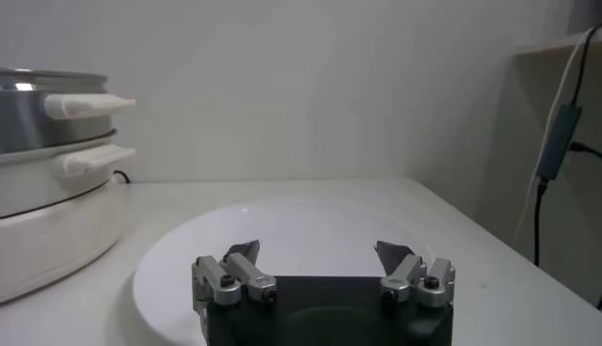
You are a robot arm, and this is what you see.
Which of the spot at pixel column 89, row 283 or the spot at pixel column 327, row 36 is the shorter distance from the camera? -> the spot at pixel column 89, row 283
Which of the spot at pixel column 438, row 189 or the spot at pixel column 4, row 112 is the shorter distance from the camera? -> the spot at pixel column 4, row 112
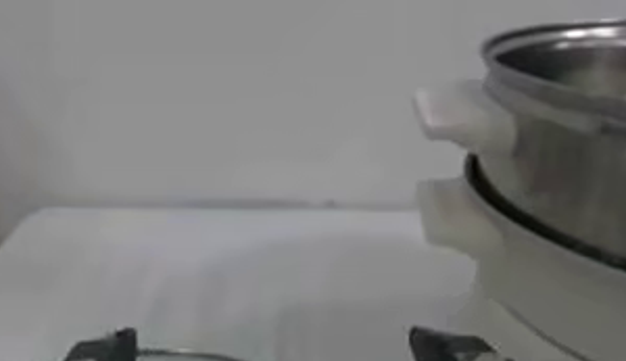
Which of the spot at pixel column 614, row 278 or the spot at pixel column 478, row 7 is the shorter distance from the camera? -> the spot at pixel column 614, row 278
Which of the spot at pixel column 506, row 307 or the spot at pixel column 612, row 57 is the shorter distance from the camera? -> the spot at pixel column 506, row 307
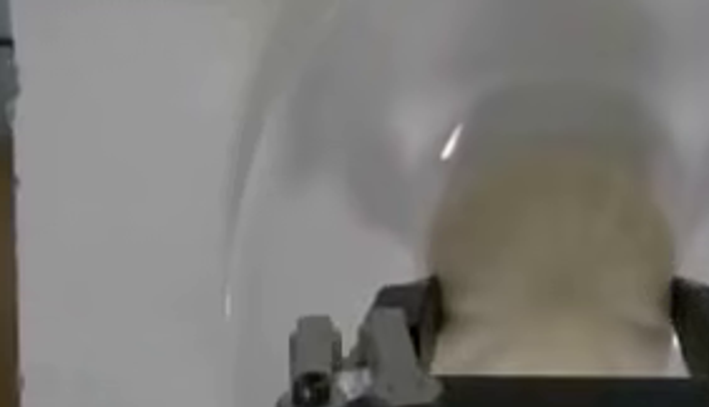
Which of the spot at pixel column 541, row 31 or the spot at pixel column 139, row 257 is the shorter distance from the camera? -> the spot at pixel column 541, row 31
